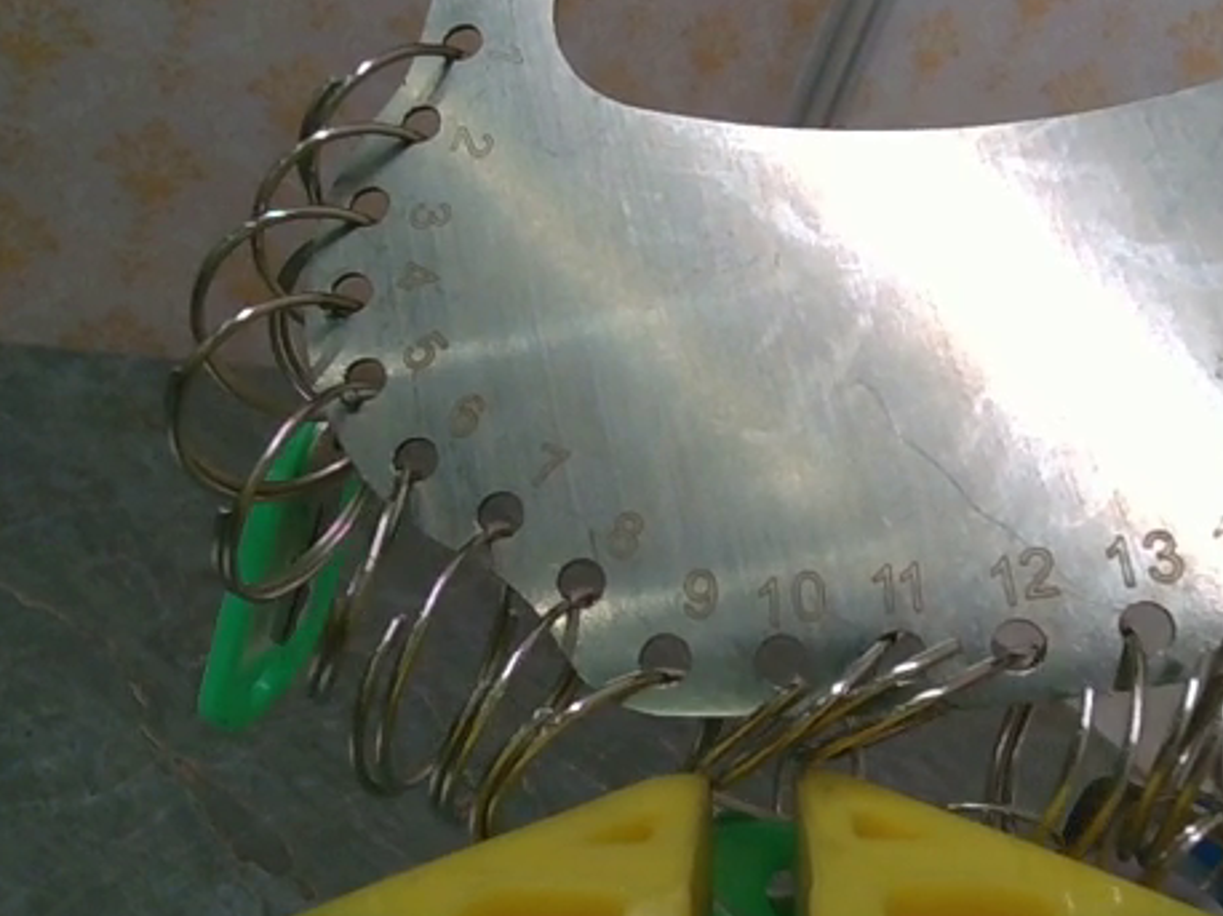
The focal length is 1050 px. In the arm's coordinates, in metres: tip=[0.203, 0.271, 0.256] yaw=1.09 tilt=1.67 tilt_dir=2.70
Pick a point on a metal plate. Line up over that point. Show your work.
Metal plate: pixel (842, 385)
Spot straight below the gripper: (759, 822)
Offset right in the image: about -0.007 m, after correcting for the viewing angle (in raw pixels, the point is right of the landing spot)
Offset up in the image: about 0.012 m
Image right, in the arm's axes = (cos(yaw), sin(yaw)) = (cos(1.09), sin(1.09)) = (0.462, 0.887)
Image up, in the arm's axes = (-sin(yaw), cos(yaw)) = (-0.887, 0.462)
Move = offset right * image right + offset up * image up = -0.007 * (0.462, 0.887) + 0.012 * (-0.887, 0.462) = (-0.014, -0.001) m
Target = tip + move = (0.203, 0.271) + (-0.014, -0.001) = (0.189, 0.270) m
Distance to move = sqrt((-0.014)^2 + (-0.001)^2) = 0.014 m
Already lined up (within 0.02 m)? 0.014 < 0.02, so yes
